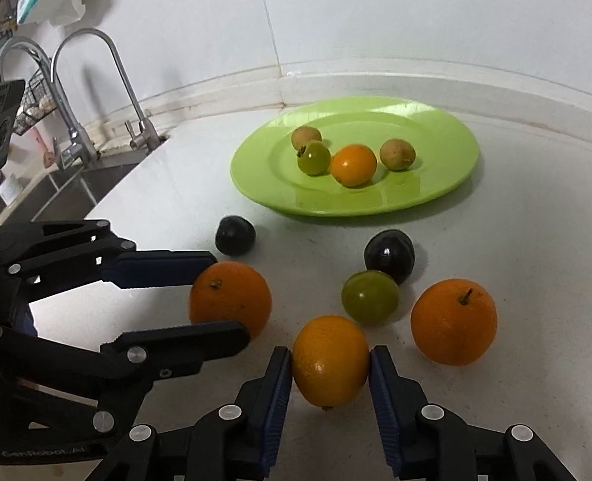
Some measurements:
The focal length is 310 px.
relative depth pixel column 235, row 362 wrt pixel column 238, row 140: -202mm
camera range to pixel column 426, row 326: 112mm
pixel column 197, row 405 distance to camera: 133mm
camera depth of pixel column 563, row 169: 201mm
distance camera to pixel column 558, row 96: 228mm
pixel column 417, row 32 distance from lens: 273mm
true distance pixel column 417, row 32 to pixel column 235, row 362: 369mm
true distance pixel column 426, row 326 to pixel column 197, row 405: 116mm
